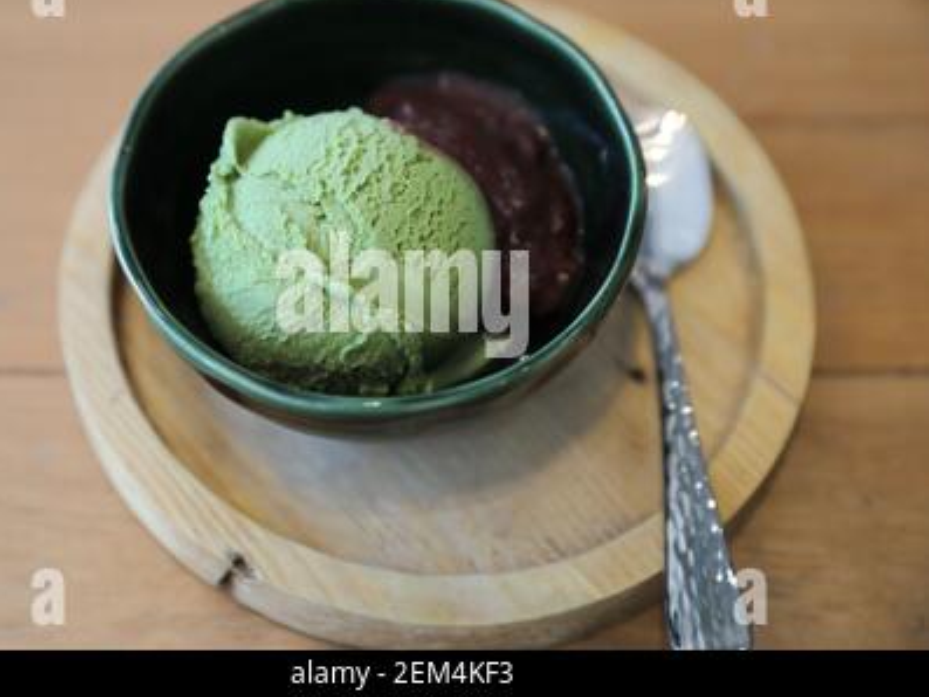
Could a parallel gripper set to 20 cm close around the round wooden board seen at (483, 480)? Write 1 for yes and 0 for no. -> 1
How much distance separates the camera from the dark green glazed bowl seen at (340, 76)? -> 38.7 cm.
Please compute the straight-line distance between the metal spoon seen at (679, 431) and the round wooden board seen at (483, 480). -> 4.7 cm.
